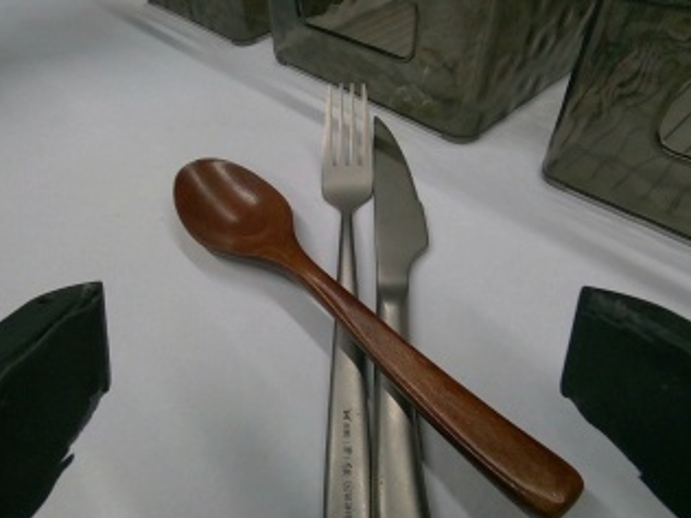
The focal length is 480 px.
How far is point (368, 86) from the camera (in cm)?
25.3
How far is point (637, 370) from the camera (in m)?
0.074
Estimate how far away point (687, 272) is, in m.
0.162
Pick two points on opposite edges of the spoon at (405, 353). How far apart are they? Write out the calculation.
Real size ≈ 17.3 cm
Endpoints: (182, 171), (579, 495)
Size in pixels = sqrt((579 - 182)^2 + (495 - 171)^2) = 512 px
